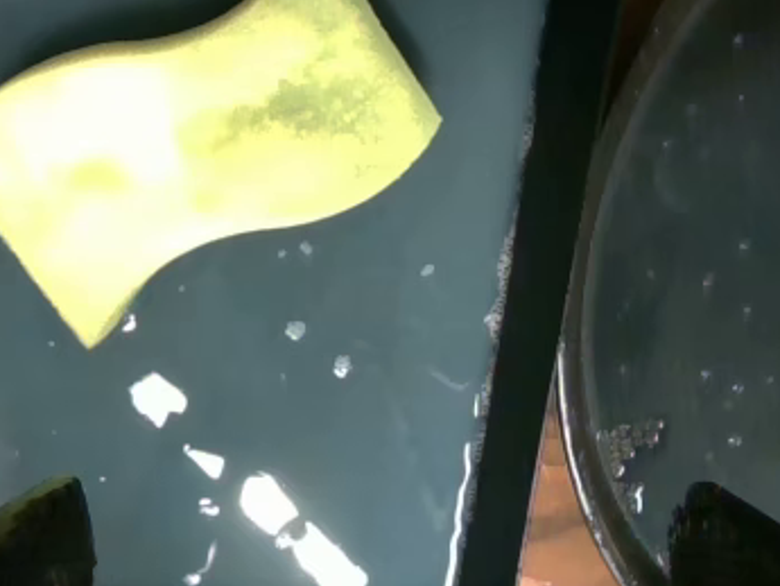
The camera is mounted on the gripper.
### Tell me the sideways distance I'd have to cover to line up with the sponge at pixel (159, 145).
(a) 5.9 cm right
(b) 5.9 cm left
b

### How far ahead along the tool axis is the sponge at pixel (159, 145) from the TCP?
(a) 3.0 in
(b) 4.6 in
b

